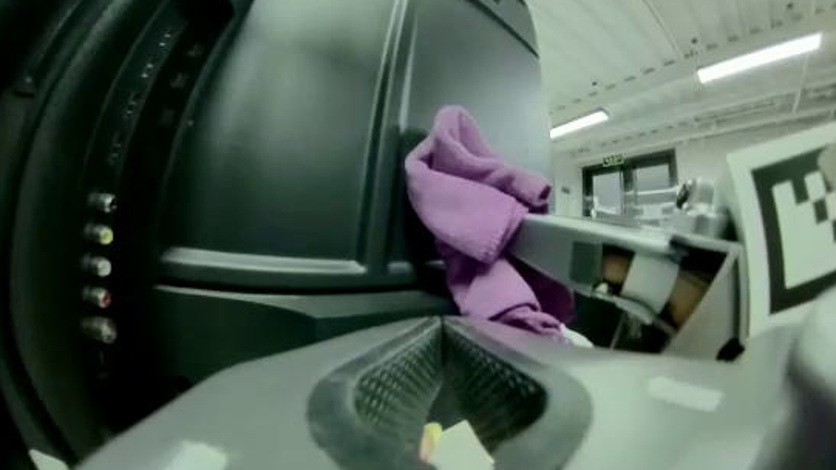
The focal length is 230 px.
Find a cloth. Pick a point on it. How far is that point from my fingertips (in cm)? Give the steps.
Where the fingertips would meet: pixel (450, 309), depth ≈ 11.0 cm
Cloth: pixel (478, 217), depth ≈ 13.2 cm
Forward = object depth - fingertip depth = 13.2 - 11.0 = 2.2 cm
Right of the fingertips ≈ 1.7 cm
Down from the fingertips ≈ -4.5 cm
Total distance = √(forward² + right² + down²) = √(2.2² + 1.7² + (-4.5)²) = 5.3 cm
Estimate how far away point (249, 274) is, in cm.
10.4
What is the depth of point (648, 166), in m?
3.154
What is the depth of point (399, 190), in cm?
16.8
